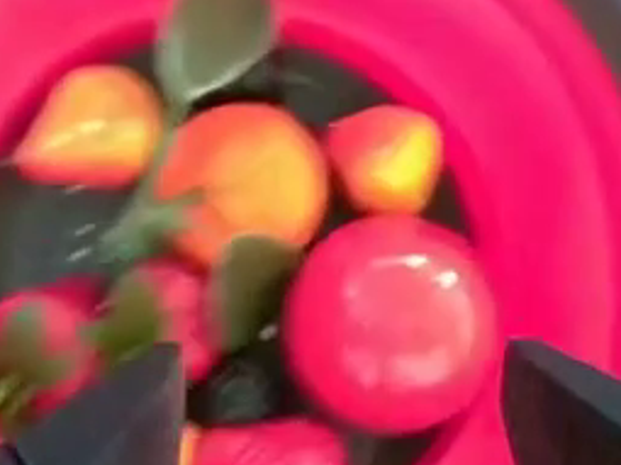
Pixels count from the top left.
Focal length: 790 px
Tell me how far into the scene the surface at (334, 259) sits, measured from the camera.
Approx. 0.195 metres.

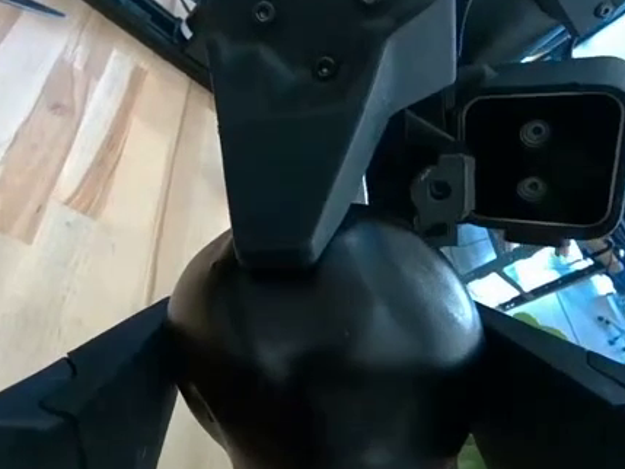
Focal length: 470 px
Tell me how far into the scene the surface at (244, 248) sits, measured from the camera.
Approx. 0.070 metres.

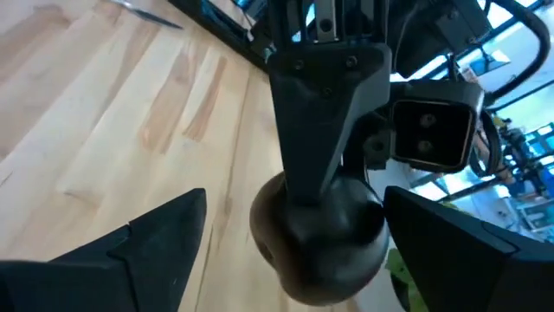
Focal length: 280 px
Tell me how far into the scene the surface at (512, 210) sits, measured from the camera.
Approx. 3.540 metres.

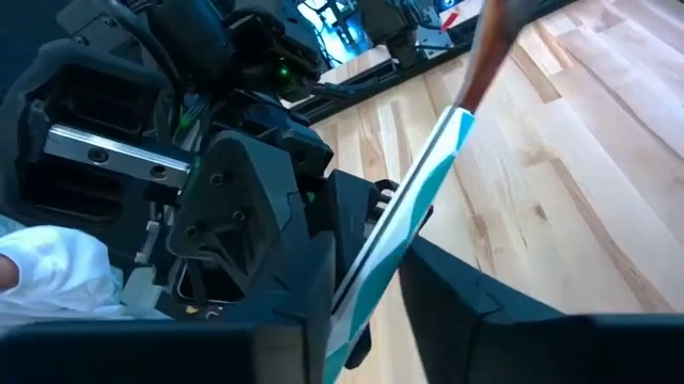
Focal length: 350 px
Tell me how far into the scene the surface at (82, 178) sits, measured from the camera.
Approx. 0.136 metres.

